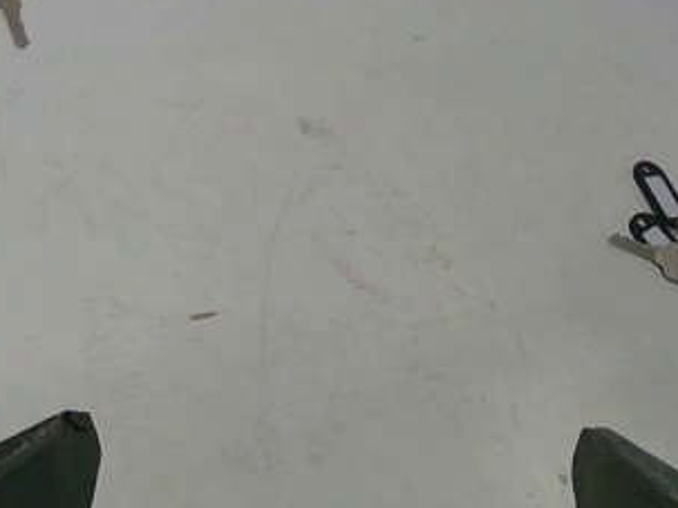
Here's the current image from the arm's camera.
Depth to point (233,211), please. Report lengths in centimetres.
44.0 centimetres
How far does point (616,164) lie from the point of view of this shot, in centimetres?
52.0 centimetres
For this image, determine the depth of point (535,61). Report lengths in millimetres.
548 millimetres
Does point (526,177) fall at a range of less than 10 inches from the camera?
no
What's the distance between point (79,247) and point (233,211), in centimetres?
7.6 centimetres
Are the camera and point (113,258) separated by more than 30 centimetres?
yes
